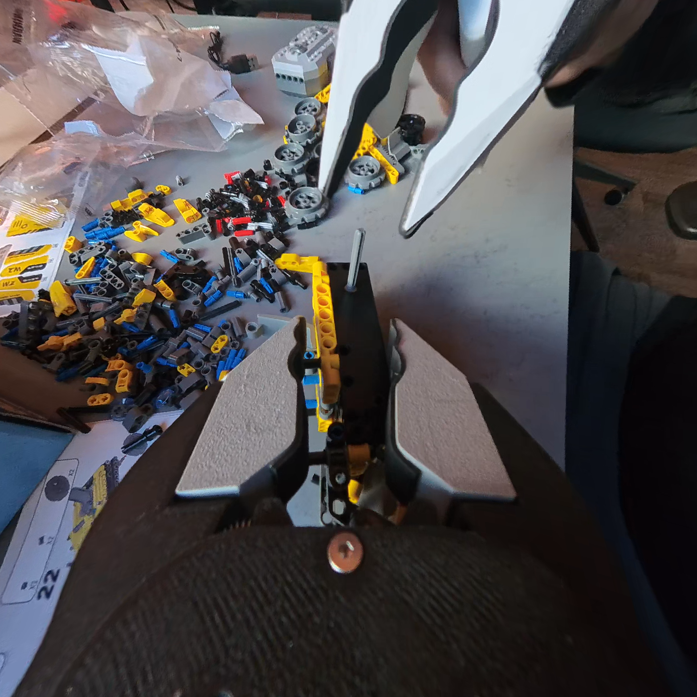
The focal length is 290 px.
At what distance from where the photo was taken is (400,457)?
0.231 feet

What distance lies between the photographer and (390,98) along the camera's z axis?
0.471ft

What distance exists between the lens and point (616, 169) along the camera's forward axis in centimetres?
121.7

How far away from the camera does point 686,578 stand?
188 millimetres

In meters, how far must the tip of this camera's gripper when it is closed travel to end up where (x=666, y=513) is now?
0.262

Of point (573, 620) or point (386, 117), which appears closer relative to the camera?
point (573, 620)

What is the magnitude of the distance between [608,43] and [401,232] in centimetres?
14.2

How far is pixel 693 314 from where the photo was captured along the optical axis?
281 mm

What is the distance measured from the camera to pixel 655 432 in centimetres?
22.8

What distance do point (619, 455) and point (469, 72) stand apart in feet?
0.969

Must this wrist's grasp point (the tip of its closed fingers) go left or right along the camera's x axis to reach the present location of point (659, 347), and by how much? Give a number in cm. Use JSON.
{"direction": "right", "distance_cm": 28.2}

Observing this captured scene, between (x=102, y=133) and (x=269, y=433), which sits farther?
(x=102, y=133)

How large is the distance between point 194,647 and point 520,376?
205 millimetres

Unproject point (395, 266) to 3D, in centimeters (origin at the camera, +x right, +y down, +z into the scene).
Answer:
(3.9, -6.7, 24.0)

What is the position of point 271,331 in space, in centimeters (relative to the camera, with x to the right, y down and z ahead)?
(-5.5, -1.2, 21.0)

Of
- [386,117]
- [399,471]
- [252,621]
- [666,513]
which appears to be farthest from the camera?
[666,513]

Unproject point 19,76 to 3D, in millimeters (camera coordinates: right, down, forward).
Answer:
(-327, -270, 291)

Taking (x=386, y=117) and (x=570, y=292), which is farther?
(x=570, y=292)

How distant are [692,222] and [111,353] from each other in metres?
0.539

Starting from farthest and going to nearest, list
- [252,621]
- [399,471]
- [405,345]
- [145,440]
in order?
1. [145,440]
2. [405,345]
3. [399,471]
4. [252,621]

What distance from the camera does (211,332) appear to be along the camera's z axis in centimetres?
21.3

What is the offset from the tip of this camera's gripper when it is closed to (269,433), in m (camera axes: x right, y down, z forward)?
(-0.020, 0.037, -0.077)

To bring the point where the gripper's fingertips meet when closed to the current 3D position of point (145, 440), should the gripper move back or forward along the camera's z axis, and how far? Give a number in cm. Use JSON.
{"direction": "forward", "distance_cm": 3.1}

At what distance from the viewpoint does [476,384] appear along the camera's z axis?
0.092m

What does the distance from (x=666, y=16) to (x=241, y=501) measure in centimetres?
31.0

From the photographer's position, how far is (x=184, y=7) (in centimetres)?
213.4

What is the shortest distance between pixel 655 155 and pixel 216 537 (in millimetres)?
1992
